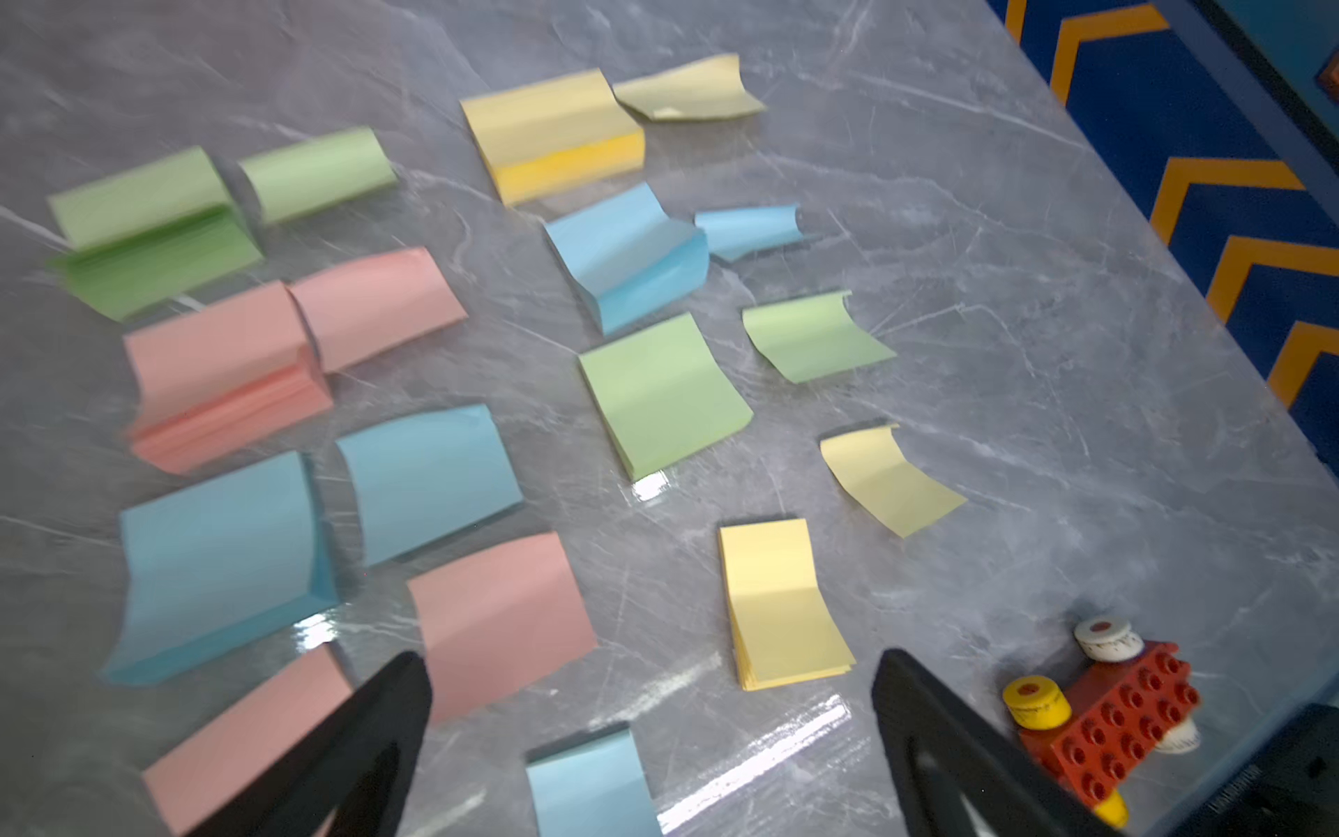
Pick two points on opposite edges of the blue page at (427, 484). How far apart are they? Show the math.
Actual size: about 6.4 cm
Edge pixels: (402, 418), (446, 534)
Size in the image = sqrt((446 - 402)^2 + (534 - 418)^2) = 124 px
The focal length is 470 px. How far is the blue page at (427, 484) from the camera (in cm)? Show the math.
Depth = focal length * actual size / size in the image = 470 * 6.4 / 124 = 24.3 cm
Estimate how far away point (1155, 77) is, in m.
0.425
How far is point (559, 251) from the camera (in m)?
0.294
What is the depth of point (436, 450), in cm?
25.0
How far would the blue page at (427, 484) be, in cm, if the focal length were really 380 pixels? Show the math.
Depth = focal length * actual size / size in the image = 380 * 6.4 / 124 = 19.6 cm
